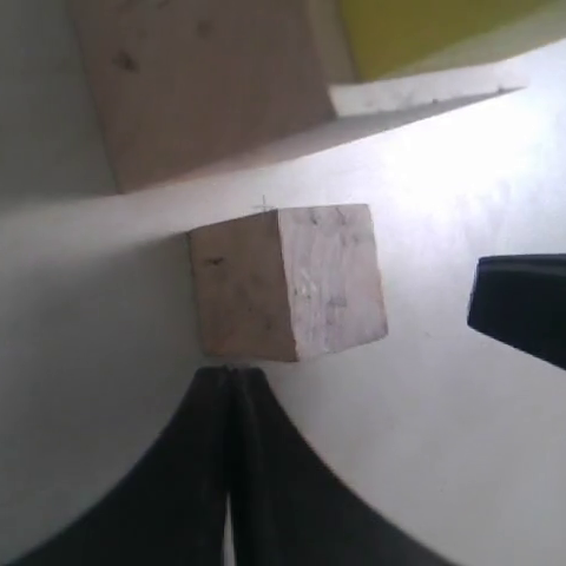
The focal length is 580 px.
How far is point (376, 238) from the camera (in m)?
0.234
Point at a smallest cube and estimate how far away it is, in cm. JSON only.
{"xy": [287, 280], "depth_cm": 14.5}
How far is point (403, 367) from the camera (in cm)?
23.8
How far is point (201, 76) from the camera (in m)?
0.127
